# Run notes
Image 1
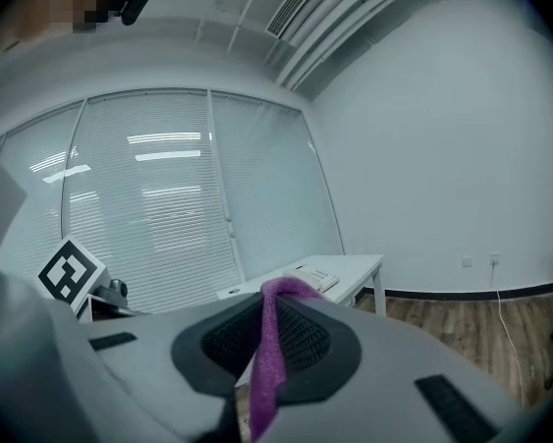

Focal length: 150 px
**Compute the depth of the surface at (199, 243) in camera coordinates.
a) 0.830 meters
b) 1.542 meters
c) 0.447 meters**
a

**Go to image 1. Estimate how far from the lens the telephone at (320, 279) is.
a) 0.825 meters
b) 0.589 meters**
b

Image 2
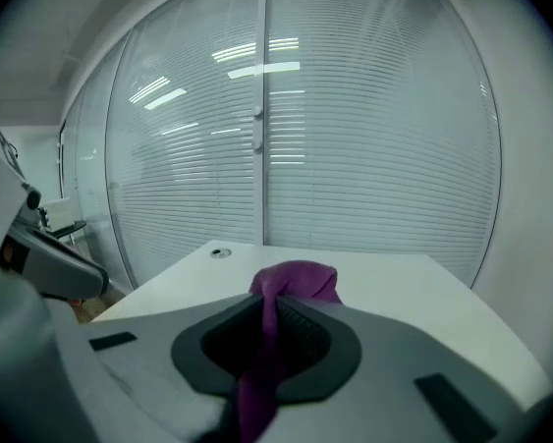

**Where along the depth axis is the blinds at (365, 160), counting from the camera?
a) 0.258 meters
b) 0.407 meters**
b

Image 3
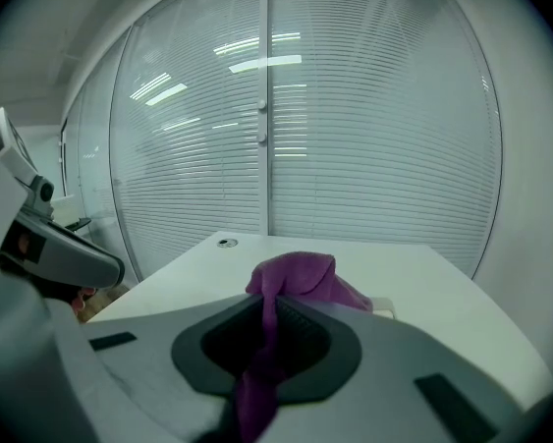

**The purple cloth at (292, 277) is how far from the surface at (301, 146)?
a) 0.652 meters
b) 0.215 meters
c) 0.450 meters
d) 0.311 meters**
c

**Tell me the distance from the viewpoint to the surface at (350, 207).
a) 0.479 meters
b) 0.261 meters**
a

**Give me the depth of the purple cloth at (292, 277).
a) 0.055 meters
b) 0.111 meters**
b

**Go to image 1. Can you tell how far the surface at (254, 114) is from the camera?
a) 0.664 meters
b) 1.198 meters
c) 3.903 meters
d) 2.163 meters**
b

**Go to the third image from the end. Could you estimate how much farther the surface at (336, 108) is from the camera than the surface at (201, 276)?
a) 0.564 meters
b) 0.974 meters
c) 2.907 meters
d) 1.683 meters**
a

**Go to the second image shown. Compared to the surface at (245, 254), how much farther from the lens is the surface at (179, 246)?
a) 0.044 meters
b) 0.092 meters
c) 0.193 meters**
c

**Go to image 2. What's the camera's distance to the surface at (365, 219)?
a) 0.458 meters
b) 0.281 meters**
a

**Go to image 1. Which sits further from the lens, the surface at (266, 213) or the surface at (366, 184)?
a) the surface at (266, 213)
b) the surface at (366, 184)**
b

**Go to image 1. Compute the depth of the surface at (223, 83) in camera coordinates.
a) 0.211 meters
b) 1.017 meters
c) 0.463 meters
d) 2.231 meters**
b

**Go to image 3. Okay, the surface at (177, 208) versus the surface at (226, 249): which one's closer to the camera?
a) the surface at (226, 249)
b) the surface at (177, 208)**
a

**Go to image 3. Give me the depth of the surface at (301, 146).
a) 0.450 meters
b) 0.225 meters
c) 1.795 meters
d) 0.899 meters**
a

